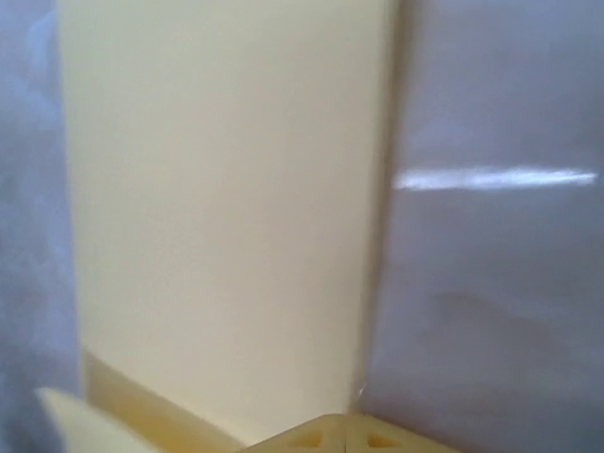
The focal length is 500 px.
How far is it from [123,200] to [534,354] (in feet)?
0.331

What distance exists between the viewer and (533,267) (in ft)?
0.219

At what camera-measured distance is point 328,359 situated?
0.303 feet

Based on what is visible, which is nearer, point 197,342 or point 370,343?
point 370,343

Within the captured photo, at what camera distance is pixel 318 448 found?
0.075 metres

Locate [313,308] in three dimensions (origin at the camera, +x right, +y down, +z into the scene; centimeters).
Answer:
(0.2, 1.5, 9.3)

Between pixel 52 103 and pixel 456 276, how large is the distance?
12.1cm

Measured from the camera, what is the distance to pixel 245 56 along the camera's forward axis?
0.095m

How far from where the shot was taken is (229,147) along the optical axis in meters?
0.101

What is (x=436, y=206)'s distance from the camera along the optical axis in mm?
75

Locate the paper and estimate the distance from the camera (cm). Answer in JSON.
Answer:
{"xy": [230, 181], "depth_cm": 10.2}

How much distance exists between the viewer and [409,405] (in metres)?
0.082

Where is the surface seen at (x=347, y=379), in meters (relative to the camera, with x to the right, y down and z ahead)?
(0.008, 0.028, 0.090)

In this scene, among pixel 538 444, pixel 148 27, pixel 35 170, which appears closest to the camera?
pixel 538 444

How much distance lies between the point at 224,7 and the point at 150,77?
0.027 meters

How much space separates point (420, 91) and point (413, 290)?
0.031m

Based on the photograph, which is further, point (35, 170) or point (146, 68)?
point (35, 170)

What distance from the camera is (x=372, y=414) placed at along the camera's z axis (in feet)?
0.288
